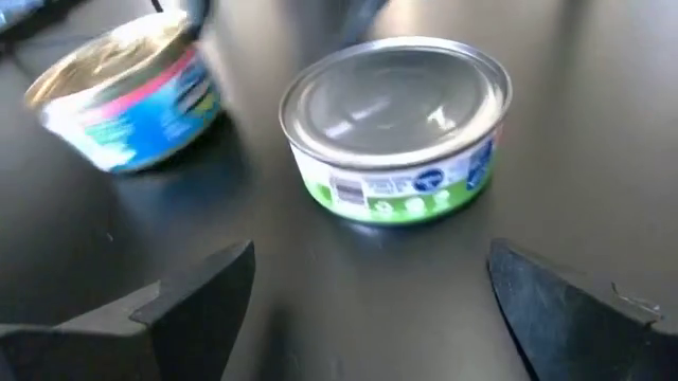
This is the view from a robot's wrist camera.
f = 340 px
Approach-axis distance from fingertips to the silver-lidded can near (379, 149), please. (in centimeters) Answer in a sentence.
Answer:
Counting only the direction the gripper points, the silver-lidded can near (379, 149) is ahead of the jaw tips by 0.9 cm.
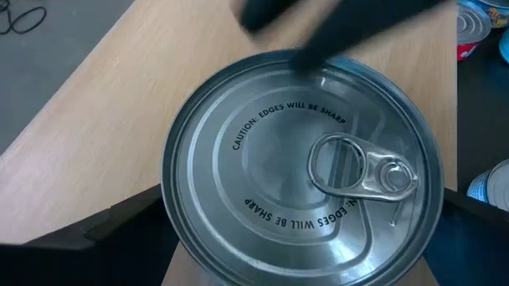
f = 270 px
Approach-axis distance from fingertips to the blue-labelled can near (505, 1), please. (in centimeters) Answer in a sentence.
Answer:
Counting only the direction the gripper points, the blue-labelled can near (505, 1) is ahead of the jaw tips by 28.1 cm.
